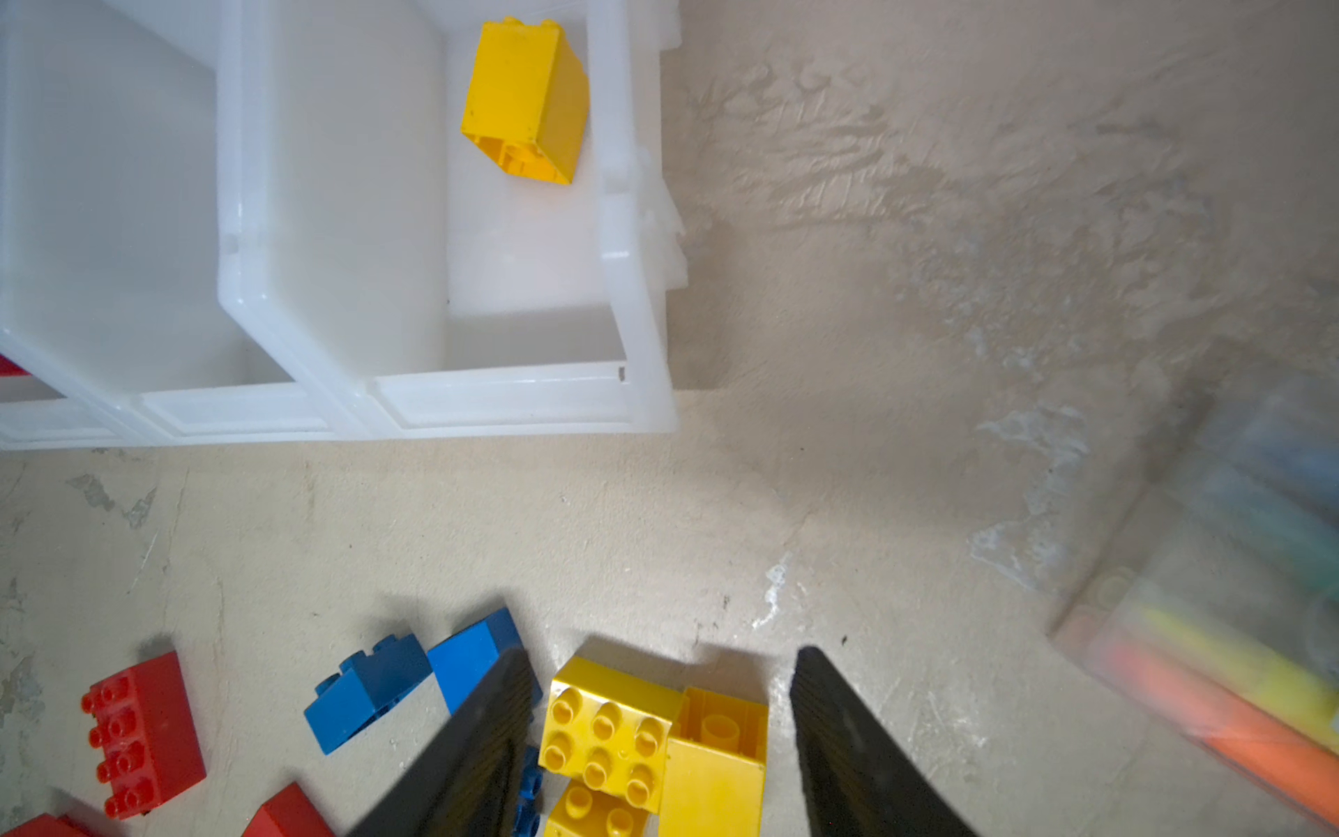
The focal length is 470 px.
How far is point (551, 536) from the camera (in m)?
0.20
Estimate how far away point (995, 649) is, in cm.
15.8
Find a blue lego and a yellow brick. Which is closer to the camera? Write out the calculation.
Blue lego: at (374, 681), depth ≈ 19.0 cm
Yellow brick: at (718, 745), depth ≈ 15.8 cm
Depths: 15.8 < 19.0
Closer to the camera: yellow brick
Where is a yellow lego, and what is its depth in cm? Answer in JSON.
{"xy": [611, 722], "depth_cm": 16.9}
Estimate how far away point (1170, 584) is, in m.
0.14
